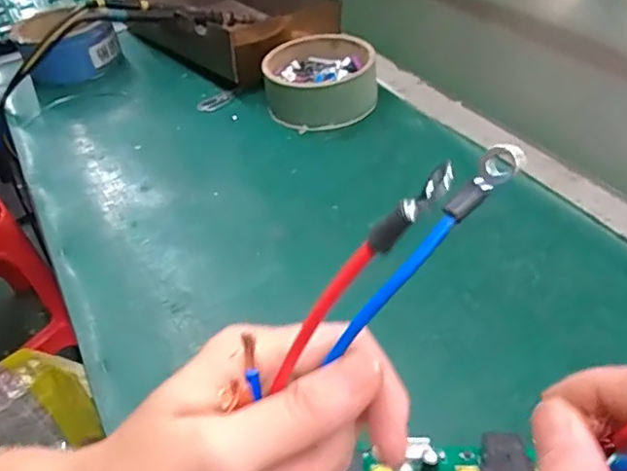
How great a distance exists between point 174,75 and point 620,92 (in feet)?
1.862

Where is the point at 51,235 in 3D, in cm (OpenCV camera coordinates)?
(-24.0, 0.0, 53.2)

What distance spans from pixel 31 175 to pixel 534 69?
0.627 metres

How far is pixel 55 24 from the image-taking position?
2.450 ft

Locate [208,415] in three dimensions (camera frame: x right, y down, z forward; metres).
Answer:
(-0.033, 0.056, 0.182)

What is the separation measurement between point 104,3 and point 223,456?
0.710 meters

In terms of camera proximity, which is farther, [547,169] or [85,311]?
[547,169]

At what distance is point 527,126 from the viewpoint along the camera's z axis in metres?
0.792

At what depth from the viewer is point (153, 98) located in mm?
735

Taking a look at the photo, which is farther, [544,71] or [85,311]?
[544,71]

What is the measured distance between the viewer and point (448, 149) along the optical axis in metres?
0.572

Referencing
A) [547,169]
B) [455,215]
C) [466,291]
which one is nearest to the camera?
[455,215]

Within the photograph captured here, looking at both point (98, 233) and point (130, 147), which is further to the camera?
point (130, 147)

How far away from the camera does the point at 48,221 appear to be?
548 mm

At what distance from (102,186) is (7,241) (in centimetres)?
74.8

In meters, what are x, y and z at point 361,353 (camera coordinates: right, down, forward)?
(0.015, 0.038, 0.188)

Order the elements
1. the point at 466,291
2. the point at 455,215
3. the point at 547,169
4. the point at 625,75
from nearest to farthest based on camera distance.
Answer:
1. the point at 455,215
2. the point at 466,291
3. the point at 547,169
4. the point at 625,75

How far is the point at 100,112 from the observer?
27.92 inches

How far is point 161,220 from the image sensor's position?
52.3cm

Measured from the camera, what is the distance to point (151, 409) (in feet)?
0.617

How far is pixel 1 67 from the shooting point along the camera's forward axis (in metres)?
0.842

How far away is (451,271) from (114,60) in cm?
58.2

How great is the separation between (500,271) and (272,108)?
334 mm
